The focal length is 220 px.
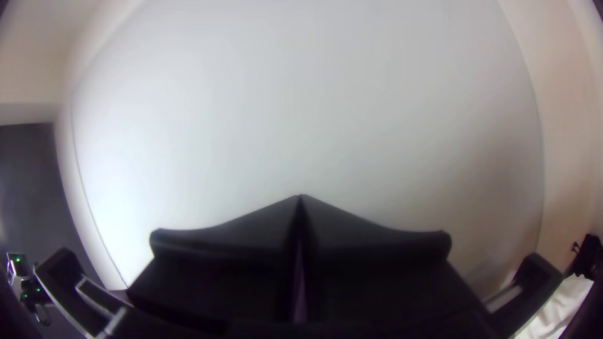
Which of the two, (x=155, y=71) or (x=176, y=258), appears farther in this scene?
(x=155, y=71)

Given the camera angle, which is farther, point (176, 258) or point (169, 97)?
point (169, 97)

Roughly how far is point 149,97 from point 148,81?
1.52 inches

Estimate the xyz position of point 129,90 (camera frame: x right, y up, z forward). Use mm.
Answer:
(-412, 129, 379)

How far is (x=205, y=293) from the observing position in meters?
0.03

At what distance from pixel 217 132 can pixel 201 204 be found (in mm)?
141

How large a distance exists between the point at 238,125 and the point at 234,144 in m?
0.03

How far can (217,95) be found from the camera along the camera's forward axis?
0.34 metres

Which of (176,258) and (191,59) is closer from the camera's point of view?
(176,258)

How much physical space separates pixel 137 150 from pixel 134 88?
5.76 inches

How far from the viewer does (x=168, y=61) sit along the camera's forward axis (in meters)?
0.35

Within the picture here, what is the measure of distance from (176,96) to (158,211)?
0.25 metres

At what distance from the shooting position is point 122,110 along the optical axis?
38.6cm

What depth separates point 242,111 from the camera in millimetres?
334

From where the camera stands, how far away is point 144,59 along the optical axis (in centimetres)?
36.6

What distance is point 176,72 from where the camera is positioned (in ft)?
1.15

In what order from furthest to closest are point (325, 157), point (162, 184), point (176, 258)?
point (162, 184) → point (325, 157) → point (176, 258)

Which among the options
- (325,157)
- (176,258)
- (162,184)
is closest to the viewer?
(176,258)

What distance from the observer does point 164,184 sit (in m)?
0.37

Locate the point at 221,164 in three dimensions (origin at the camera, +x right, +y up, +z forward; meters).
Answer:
(-0.136, -0.035, 0.346)

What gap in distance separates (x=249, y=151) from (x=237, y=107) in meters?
0.07

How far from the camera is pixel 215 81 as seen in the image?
1.111 ft

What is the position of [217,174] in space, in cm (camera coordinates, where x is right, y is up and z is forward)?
(-14.6, -5.2, 34.8)
